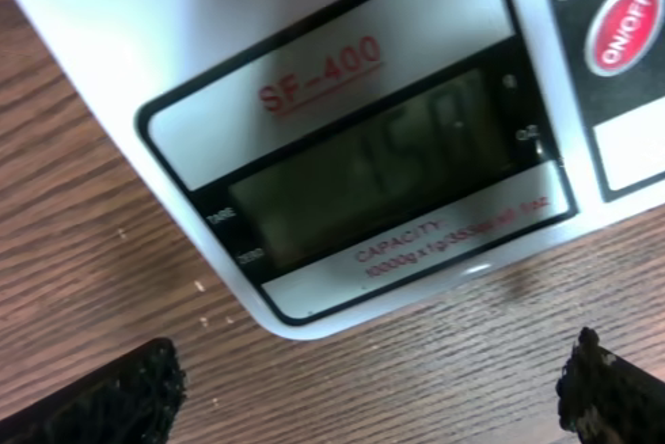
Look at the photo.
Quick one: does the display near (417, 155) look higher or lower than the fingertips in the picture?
Higher.
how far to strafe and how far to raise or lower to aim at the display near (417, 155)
Right: 0.8 cm; up: 4.5 cm.
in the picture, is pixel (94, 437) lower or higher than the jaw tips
Lower.
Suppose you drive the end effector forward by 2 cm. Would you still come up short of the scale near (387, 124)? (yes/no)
No.
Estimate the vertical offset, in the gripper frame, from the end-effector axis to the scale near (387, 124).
Up: 5.1 cm.
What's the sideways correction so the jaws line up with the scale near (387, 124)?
Right: 0.2 cm.
